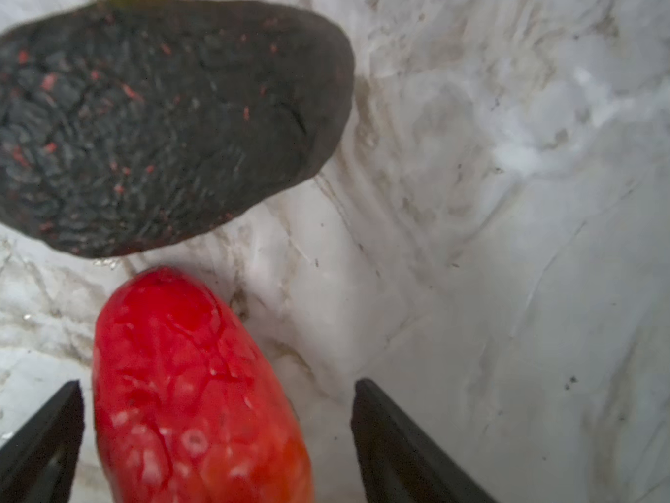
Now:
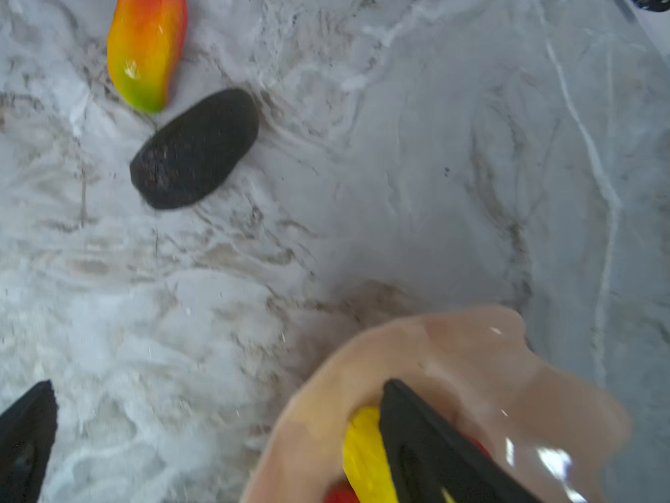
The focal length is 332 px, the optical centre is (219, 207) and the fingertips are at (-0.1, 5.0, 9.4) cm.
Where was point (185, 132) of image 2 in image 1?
[167, 52]
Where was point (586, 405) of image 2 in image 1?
out of view
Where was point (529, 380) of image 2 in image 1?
out of view
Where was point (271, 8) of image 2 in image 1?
out of view
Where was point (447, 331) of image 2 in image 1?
out of view
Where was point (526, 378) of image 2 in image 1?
out of view
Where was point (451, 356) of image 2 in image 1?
out of view
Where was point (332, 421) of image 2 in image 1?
out of view
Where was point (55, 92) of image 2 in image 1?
out of view
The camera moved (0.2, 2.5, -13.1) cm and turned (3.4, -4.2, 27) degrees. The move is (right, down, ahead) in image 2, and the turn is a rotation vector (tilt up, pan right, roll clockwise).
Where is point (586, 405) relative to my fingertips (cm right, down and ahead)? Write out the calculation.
Same point in image 1: out of view, so can't triangulate
Depth ≈ 20.2 cm
Right of the camera ≈ 22.4 cm
Down from the camera ≈ 11.3 cm
From the fingertips = (right, down, depth) − fingertips = (22.4, 11.3, 20.2) − (-0.1, 5.0, 9.4) = (22.5, 6.3, 10.8) cm
Between the fingers? no
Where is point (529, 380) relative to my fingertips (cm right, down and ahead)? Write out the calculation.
Same point in image 1: out of view, so can't triangulate
Depth ≈ 21.2 cm
Right of the camera ≈ 19.9 cm
Down from the camera ≈ 10.4 cm
From the fingertips = (right, down, depth) − fingertips = (19.9, 10.4, 21.2) − (-0.1, 5.0, 9.4) = (20.0, 5.4, 11.8) cm
Between the fingers? no
